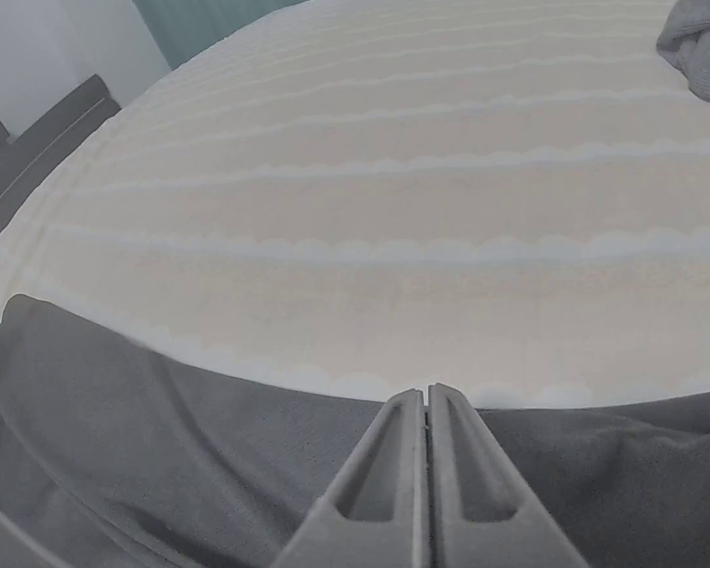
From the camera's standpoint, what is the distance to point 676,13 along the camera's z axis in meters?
0.160

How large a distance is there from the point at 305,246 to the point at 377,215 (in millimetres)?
49

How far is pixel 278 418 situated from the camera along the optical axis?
0.150 meters

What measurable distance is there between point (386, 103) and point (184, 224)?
0.707ft

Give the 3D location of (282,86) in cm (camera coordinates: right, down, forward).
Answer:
(-11.2, -27.3, 42.6)

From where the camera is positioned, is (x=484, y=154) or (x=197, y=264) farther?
(x=197, y=264)

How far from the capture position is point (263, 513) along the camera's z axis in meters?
0.125

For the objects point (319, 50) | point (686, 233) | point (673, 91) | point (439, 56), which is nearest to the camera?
point (686, 233)

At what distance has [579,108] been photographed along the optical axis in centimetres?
19.6

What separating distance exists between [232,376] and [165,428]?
45 millimetres

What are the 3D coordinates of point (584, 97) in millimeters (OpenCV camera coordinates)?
(182, -145, 201)

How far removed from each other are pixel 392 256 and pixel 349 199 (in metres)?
0.063

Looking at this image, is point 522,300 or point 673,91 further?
point 673,91

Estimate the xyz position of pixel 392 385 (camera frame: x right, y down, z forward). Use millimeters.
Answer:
(15, 44, 145)

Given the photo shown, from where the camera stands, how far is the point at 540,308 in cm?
13.7

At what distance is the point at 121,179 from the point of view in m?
0.434

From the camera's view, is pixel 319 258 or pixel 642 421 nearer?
pixel 642 421

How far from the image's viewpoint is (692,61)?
15.3 cm

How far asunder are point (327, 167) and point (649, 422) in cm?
25.4

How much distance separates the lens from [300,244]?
0.709ft

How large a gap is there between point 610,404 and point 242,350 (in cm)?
17.5

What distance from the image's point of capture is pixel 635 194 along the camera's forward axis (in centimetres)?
14.3

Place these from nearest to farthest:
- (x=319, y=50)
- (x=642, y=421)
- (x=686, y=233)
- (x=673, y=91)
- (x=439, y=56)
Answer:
(x=642, y=421), (x=686, y=233), (x=673, y=91), (x=439, y=56), (x=319, y=50)
